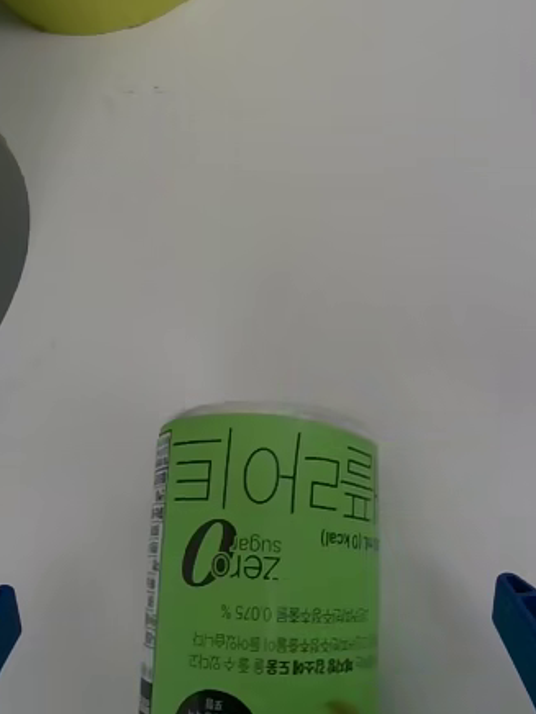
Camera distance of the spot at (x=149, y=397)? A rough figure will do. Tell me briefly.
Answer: 238mm from the camera.
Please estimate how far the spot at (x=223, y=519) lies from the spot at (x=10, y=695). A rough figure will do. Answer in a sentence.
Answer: The distance is about 134mm.
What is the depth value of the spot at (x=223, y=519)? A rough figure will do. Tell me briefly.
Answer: 152mm or so.
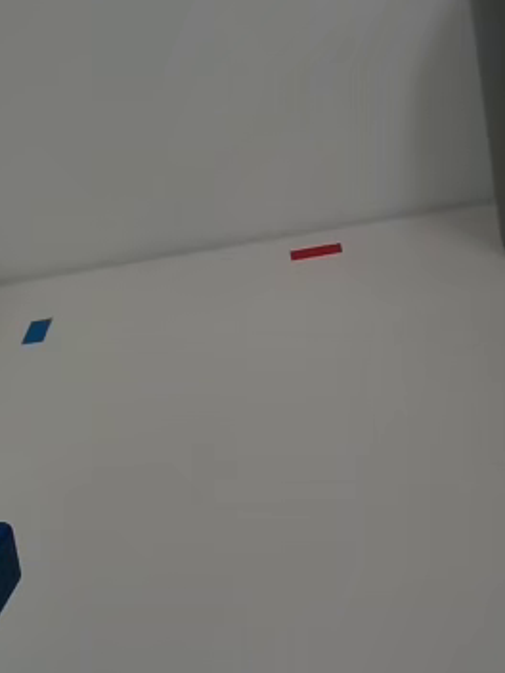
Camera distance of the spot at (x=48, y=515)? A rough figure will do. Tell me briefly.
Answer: 453mm from the camera.
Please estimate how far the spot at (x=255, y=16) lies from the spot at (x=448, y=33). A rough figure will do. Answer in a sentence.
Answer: The distance is about 160mm.
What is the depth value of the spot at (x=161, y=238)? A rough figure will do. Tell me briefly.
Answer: 715mm or so.
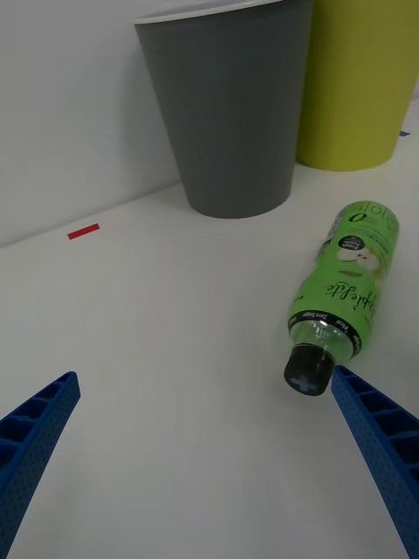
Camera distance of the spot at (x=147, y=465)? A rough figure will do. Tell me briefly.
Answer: 239mm from the camera.
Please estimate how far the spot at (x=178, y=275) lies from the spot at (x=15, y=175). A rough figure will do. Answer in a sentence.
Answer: The distance is about 274mm.
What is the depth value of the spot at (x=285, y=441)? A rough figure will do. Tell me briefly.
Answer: 237mm or so.
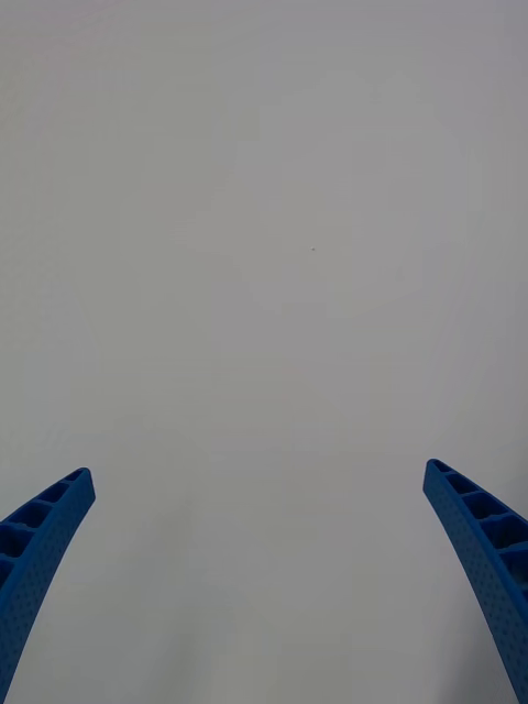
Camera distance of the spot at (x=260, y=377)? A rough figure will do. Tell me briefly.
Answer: 284mm from the camera.
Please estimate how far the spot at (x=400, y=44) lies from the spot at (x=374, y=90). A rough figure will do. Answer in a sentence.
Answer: The distance is about 44mm.
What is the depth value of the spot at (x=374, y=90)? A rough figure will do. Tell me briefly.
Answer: 309mm or so.
